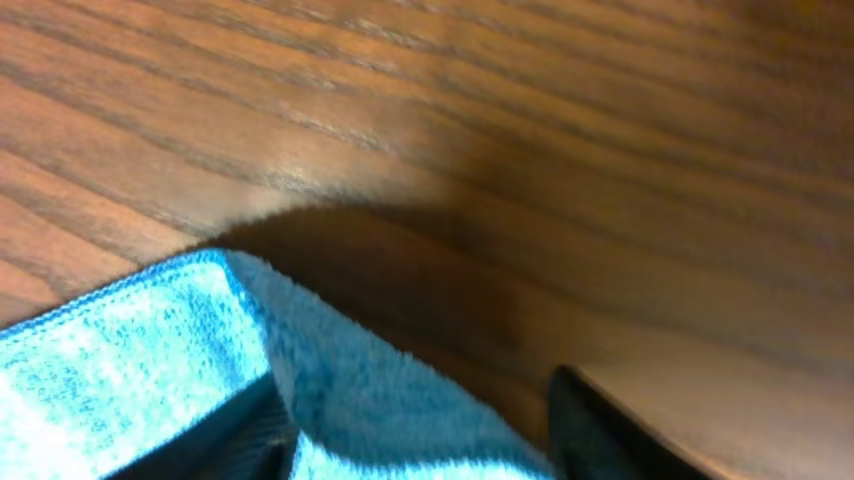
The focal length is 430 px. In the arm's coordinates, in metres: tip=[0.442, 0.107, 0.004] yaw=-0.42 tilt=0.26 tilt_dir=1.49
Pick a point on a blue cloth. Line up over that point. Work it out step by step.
Blue cloth: pixel (126, 366)
Spot straight below the gripper: (422, 397)
Gap right in the picture ≈ -0.080 m
Gap up in the picture ≈ -0.003 m
Picture right, in the arm's axes = (cos(yaw), sin(yaw)) = (cos(-0.42), sin(-0.42)) = (0.913, -0.408)
Picture up, in the arm's axes = (-sin(yaw), cos(yaw)) = (0.408, 0.913)
Move = gap right × picture right + gap up × picture up = -0.080 × (0.913, -0.408) + (-0.003) × (0.408, 0.913) = (-0.074, 0.030) m
Target = tip + move = (0.442, 0.107) + (-0.074, 0.030) = (0.368, 0.137) m
Distance to move = √((-0.074)² + 0.030²) = 0.080 m
Lined up already (within 0.02 m)? 0.080 ≥ 0.02, so no
